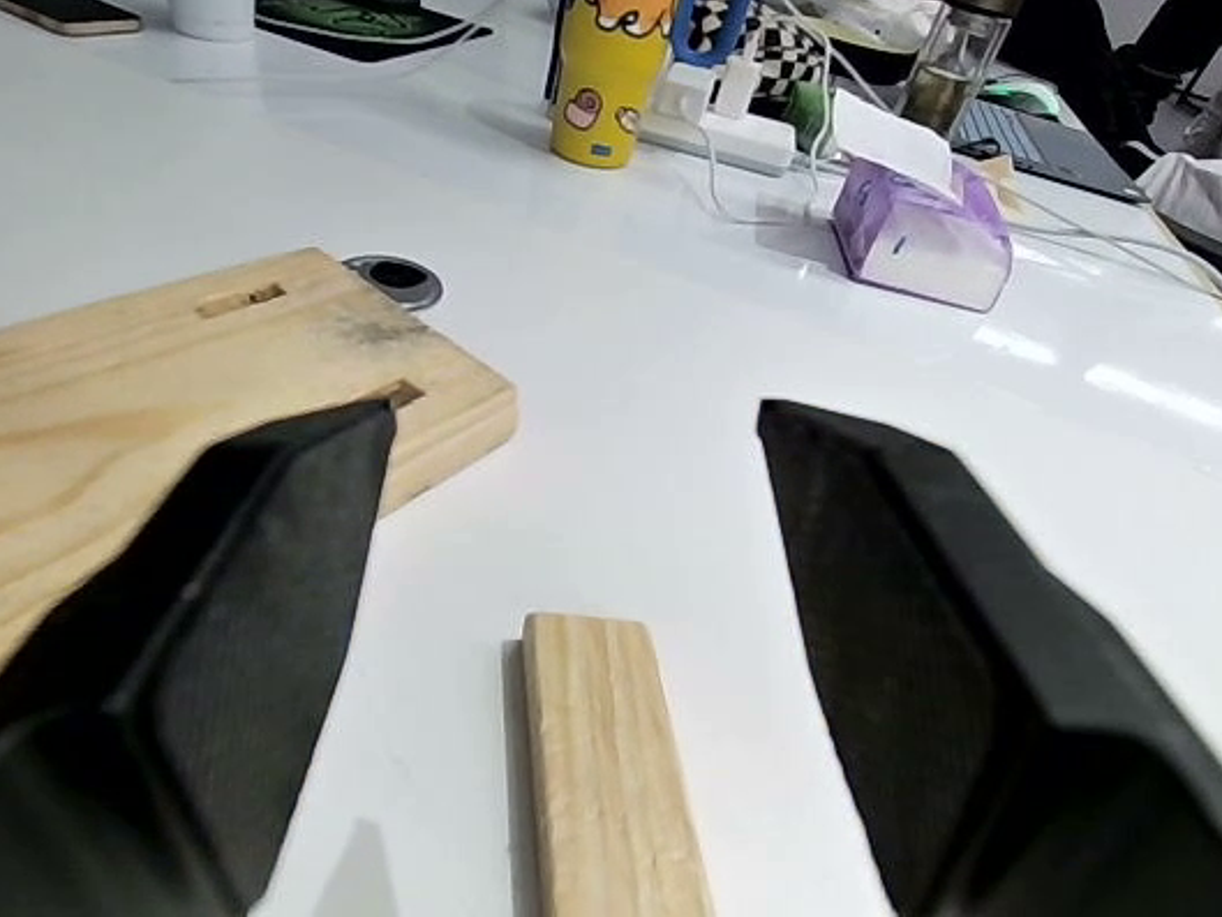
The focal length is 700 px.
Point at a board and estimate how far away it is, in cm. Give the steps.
Position in the image: (615, 825)
Opposite edges: (534, 772), (676, 761)
Size in the image = √((676 − 534)² + (772 − 761)²) = 142 px
Real size ≈ 3.5 cm
Depth = focal length × real size / size in the image = 700 × 3.5 / 142 = 17.3 cm
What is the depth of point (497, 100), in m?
0.669
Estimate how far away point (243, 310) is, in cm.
27.9
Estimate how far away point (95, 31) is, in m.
0.586
